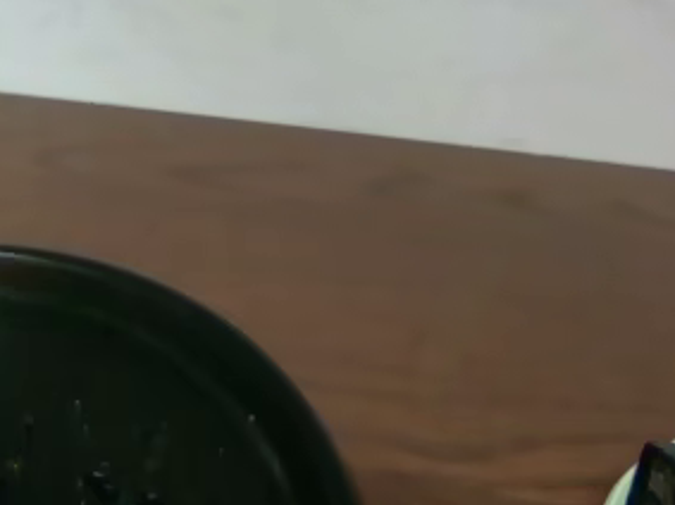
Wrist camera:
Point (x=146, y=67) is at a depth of 0.577 metres.
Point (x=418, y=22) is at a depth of 0.553 metres.
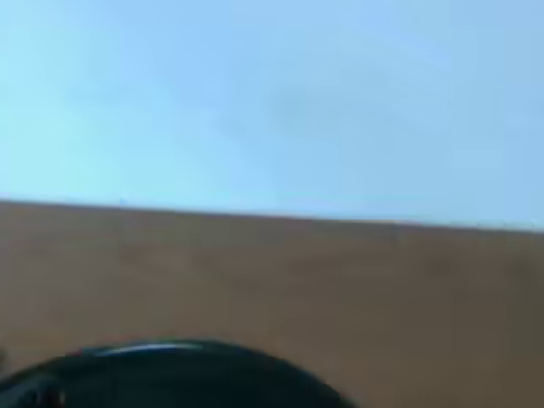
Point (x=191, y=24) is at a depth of 0.592 metres.
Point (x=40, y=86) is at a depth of 0.670 metres.
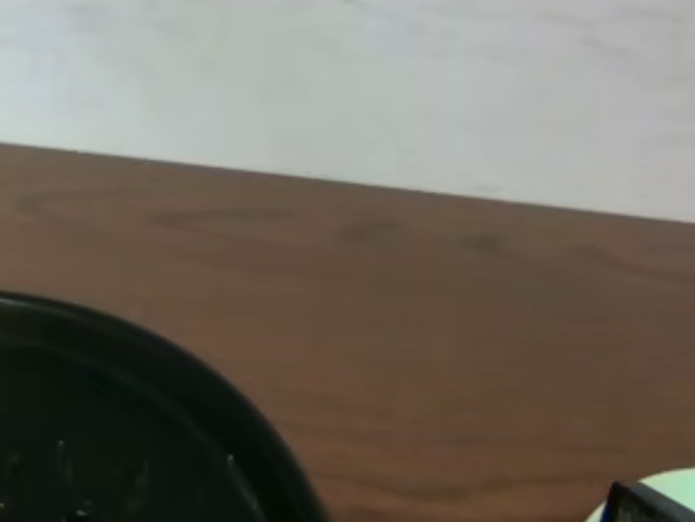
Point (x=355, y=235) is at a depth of 0.535 metres.
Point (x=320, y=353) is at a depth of 0.410 metres.
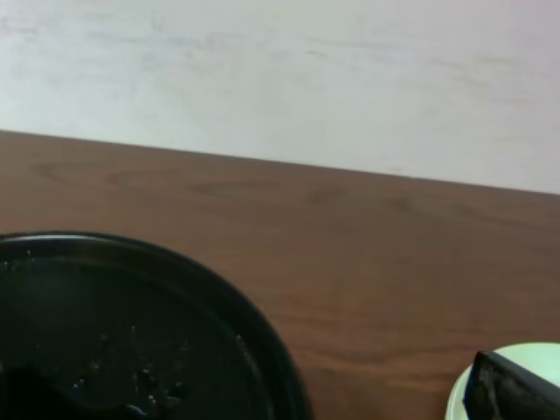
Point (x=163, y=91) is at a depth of 0.570 metres.
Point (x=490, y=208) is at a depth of 0.557 metres.
